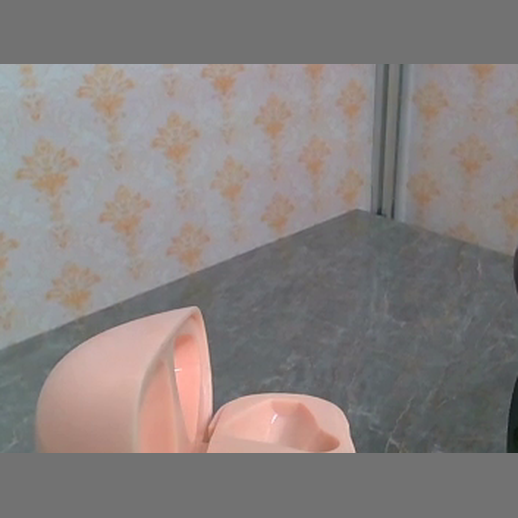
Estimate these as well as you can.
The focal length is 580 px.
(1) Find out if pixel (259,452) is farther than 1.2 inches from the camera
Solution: yes
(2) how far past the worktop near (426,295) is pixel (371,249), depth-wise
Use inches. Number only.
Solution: 4.5
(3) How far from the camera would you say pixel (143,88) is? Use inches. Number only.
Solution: 23.0
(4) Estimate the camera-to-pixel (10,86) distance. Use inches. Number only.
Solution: 19.9
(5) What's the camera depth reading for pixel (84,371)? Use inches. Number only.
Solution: 2.5
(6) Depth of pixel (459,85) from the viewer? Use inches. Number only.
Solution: 29.4
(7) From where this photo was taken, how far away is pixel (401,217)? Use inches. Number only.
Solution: 34.6
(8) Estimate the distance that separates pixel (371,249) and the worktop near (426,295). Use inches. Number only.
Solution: 5.1
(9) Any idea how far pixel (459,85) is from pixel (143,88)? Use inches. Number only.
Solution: 16.2
